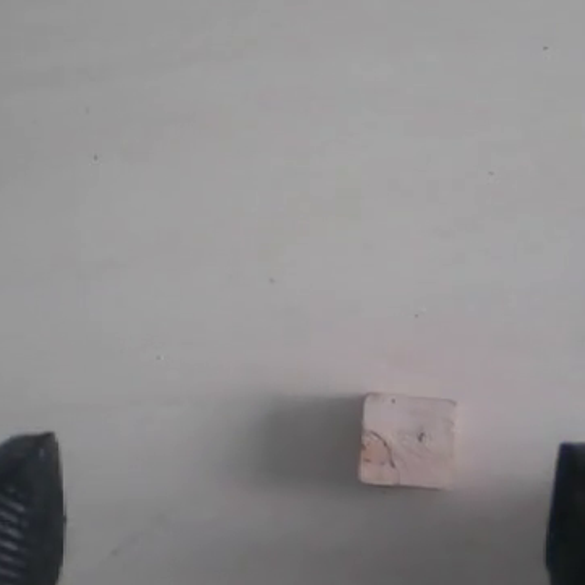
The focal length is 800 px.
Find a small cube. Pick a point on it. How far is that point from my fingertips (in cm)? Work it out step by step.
Where the fingertips would meet: pixel (317, 497), depth ≈ 12.0 cm
Small cube: pixel (409, 441), depth ≈ 34.4 cm
Forward = object depth − fingertip depth = 34.4 − 12.0 = 22.4 cm
Right of the fingertips ≈ 4.3 cm
Down from the fingertips ≈ 3.6 cm
Total distance = √(forward² + right² + down²) = √(22.4² + 4.3² + 3.6²) = 23.1 cm
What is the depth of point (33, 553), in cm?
10.8
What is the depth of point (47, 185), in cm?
43.5
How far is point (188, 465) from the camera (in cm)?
39.6
